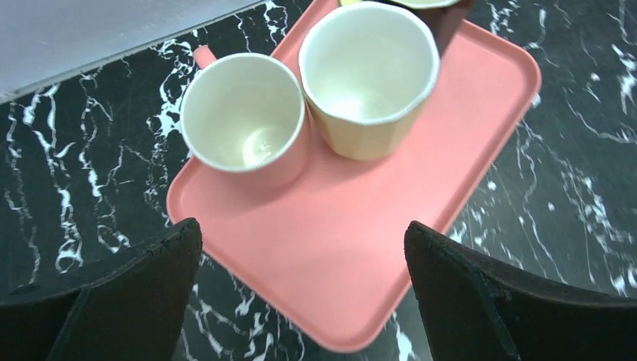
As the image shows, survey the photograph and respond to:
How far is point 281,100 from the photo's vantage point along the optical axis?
0.26 meters

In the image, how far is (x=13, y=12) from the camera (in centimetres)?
30.2

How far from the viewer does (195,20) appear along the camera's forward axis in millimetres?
360

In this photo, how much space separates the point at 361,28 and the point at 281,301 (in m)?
0.22

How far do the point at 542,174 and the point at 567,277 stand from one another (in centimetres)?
8.5

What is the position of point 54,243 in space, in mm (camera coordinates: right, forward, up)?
(-256, 318, -61)

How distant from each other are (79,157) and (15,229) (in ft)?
0.31

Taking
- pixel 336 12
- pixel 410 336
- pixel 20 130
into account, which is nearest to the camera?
pixel 336 12

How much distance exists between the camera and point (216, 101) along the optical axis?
0.801 ft

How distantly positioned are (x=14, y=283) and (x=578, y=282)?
500mm

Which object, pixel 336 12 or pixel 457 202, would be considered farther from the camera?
pixel 457 202

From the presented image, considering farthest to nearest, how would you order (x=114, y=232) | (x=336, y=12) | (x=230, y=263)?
1. (x=114, y=232)
2. (x=230, y=263)
3. (x=336, y=12)

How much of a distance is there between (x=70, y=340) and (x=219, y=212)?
24.7cm

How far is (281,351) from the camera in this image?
0.28 m

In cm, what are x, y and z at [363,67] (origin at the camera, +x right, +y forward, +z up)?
(3.2, 24.3, 8.0)

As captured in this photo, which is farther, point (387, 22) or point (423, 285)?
point (387, 22)

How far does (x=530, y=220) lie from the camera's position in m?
0.29

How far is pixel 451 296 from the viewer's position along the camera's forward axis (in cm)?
10.3

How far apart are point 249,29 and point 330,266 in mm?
251

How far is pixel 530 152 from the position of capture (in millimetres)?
298

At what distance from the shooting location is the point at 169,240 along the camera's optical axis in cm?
11.4

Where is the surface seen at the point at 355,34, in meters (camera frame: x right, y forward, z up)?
(0.024, 0.224, 0.095)

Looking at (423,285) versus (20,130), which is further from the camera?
(20,130)
